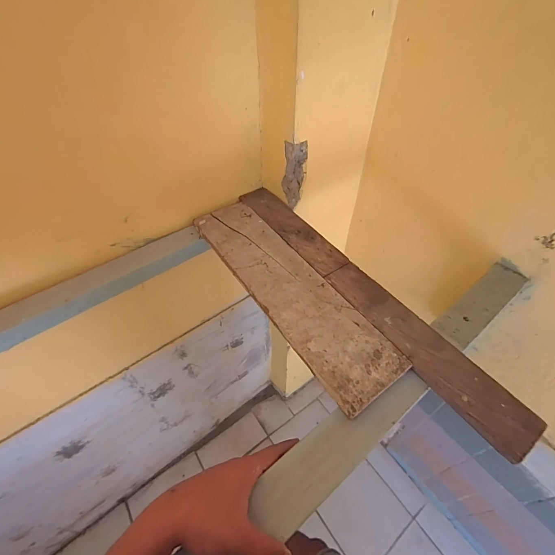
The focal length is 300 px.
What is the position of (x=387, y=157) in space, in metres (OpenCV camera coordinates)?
(0.267, -0.292, 0.703)

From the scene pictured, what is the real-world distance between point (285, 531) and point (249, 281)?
33.1 centimetres

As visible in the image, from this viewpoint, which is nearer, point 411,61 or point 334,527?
point 411,61

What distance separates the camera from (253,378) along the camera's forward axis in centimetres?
131.7

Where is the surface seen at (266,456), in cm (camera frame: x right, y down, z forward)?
(-1.2, 21.1, 36.4)

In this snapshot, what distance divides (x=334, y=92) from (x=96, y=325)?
2.301 feet

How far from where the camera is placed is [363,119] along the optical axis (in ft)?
2.165

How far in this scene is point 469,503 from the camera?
40.49 inches

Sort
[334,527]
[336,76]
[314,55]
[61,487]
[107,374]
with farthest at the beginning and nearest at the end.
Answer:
[334,527]
[61,487]
[107,374]
[336,76]
[314,55]

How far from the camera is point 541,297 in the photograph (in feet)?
1.794

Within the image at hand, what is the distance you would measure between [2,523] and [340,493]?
1.053 m

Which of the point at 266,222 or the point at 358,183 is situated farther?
the point at 358,183

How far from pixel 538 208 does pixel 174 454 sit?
4.689 ft

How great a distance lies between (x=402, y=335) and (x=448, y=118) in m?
0.439

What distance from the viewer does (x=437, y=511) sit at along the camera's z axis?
3.872 ft

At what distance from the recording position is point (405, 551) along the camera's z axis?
1125 millimetres

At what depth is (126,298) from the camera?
700mm

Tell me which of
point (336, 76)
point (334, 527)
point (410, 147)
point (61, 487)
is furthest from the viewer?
point (334, 527)

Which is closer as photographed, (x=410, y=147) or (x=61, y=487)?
(x=410, y=147)

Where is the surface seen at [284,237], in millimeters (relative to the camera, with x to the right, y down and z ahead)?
(15, -82, 603)

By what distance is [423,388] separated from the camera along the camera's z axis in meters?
0.414

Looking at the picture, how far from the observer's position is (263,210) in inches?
26.17

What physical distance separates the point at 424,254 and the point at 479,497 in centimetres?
85.4
